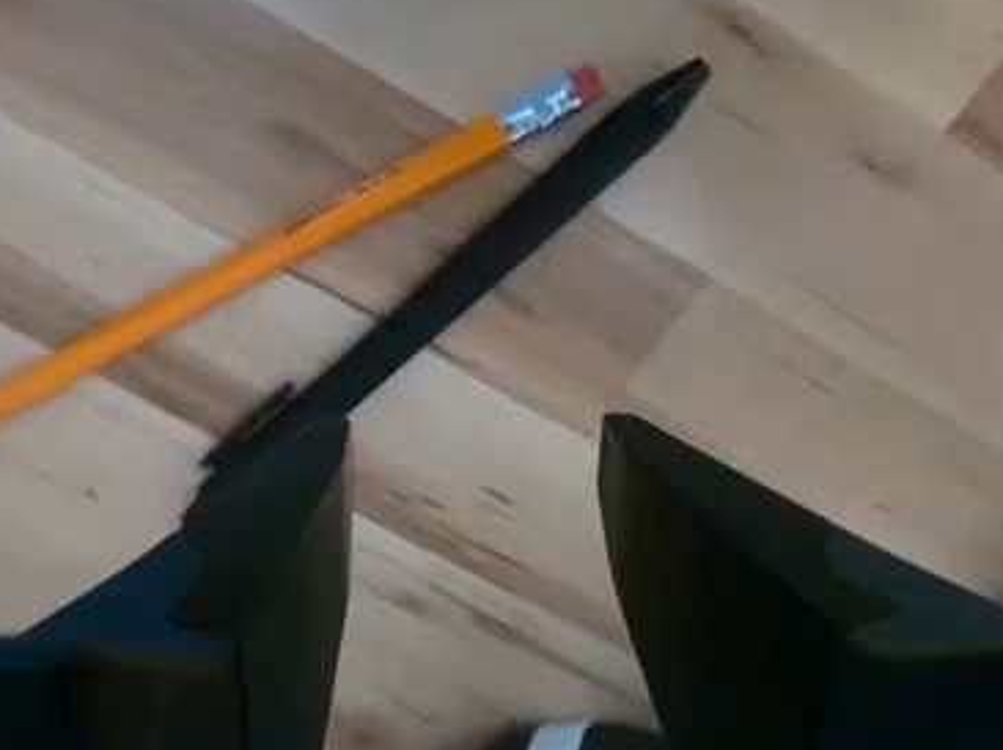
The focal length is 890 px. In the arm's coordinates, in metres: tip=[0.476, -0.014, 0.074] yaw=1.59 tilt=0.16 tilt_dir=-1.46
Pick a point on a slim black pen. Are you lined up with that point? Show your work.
Slim black pen: at (452, 276)
Spot straight below the gripper: (516, 265)
Offset right in the image: about -0.013 m
Offset up in the image: about -0.003 m
Image right, in the arm's axes = (cos(yaw), sin(yaw)) = (cos(1.59), sin(1.59)) = (-0.019, 1.000)
Image up, in the arm's axes = (-sin(yaw), cos(yaw)) = (-1.000, -0.019)
Move = offset right * image right + offset up * image up = -0.013 * (-0.019, 1.000) + (-0.003) * (-1.000, -0.019) = (0.003, -0.013) m
Target = tip + move = (0.476, -0.014) + (0.003, -0.013) = (0.479, -0.027) m
Distance to move = sqrt(0.003^2 + (-0.013)^2) = 0.013 m
Lined up (within 0.02 m)? 0.013 < 0.02, so yes
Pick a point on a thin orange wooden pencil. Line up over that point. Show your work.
Thin orange wooden pencil: at (204, 287)
Spot straight below the gripper: (516, 265)
Offset right in the image: about -0.064 m
Offset up in the image: about -0.008 m
Image right, in the arm's axes = (cos(yaw), sin(yaw)) = (cos(1.59), sin(1.59)) = (-0.019, 1.000)
Image up, in the arm's axes = (-sin(yaw), cos(yaw)) = (-1.000, -0.019)
Move = offset right * image right + offset up * image up = -0.064 * (-0.019, 1.000) + (-0.008) * (-1.000, -0.019) = (0.009, -0.064) m
Target = tip + move = (0.476, -0.014) + (0.009, -0.064) = (0.485, -0.078) m
Distance to move = sqrt(0.009^2 + (-0.064)^2) = 0.065 m
Lined up to begin with (within 0.02 m)? 0.065 >= 0.02, so no
